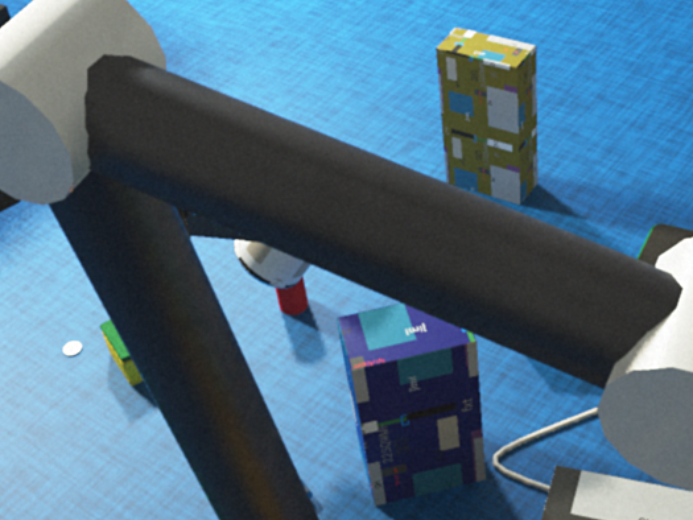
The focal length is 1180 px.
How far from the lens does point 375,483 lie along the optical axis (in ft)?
3.220

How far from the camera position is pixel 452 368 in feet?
2.976

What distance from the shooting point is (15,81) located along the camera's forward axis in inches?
17.36

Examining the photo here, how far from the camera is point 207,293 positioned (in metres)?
0.546

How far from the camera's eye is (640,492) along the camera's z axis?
2.857 ft

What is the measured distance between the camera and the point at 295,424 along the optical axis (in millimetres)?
1080

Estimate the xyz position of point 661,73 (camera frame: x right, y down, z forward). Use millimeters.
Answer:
(379, -224, 1417)

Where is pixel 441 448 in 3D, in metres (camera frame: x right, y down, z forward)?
(0.078, 0.155, 0.968)

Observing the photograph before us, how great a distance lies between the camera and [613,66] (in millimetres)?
1439

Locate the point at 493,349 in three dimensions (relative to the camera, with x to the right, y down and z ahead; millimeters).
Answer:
(140, 85, 1120)

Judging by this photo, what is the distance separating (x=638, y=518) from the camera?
2.806 ft

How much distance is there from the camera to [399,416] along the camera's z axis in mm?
931
